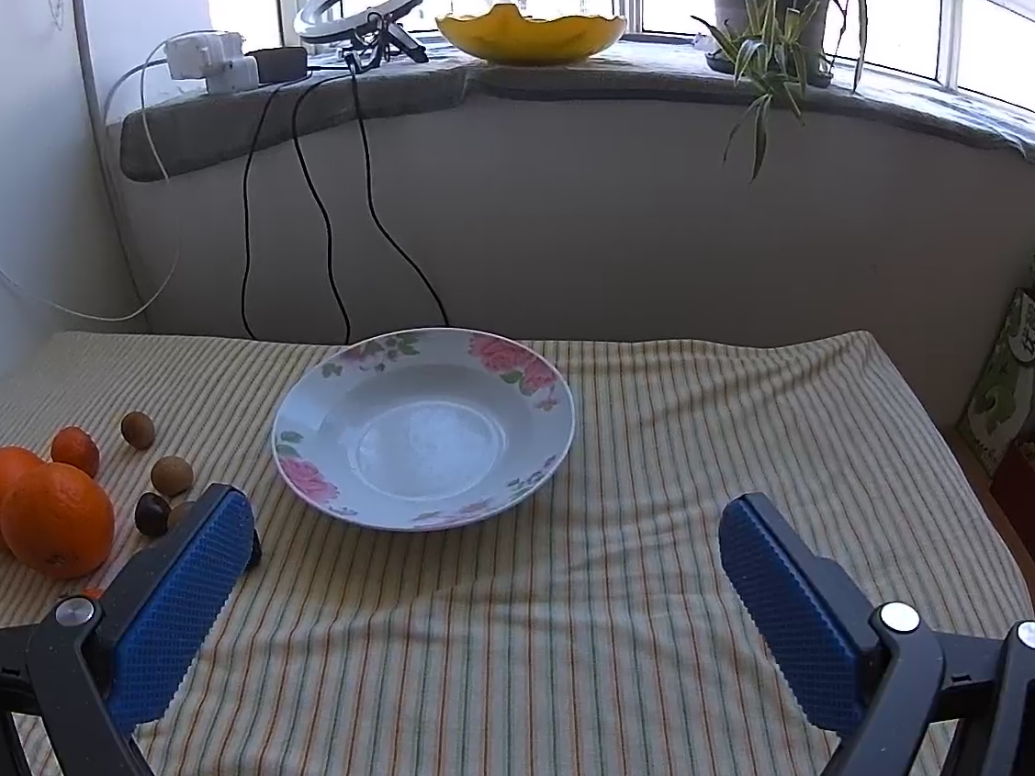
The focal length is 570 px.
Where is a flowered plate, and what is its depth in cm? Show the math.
Location: (414, 431)
Endpoints: (271, 441), (574, 418)
Apparent size = √((574 − 271)² + (441 − 418)²) = 304 px
True size ≈ 17.9 cm
Distance = focal length × true size / apparent size = 570 × 17.9 / 304 = 33.6 cm
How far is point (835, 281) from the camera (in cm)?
55.3
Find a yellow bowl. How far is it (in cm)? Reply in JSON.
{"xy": [501, 37], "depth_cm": 46.8}
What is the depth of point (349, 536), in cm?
29.3
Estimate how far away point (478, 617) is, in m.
0.25
